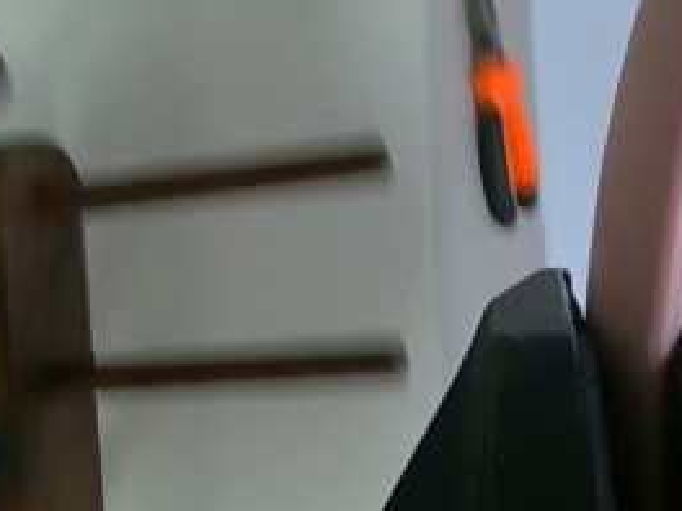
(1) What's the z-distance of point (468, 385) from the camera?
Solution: I'd estimate 0.072 m.
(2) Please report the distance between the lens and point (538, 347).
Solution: It's roughly 0.073 m from the lens.
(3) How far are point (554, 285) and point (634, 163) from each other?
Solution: About 0.012 m.
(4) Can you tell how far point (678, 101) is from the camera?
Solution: Around 0.075 m.
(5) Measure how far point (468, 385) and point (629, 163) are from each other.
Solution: That's roughly 0.022 m.
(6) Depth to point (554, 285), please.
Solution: 0.081 m.
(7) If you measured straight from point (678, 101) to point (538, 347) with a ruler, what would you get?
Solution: I'd say 0.022 m.
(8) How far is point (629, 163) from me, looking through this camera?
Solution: It's 0.078 m away.
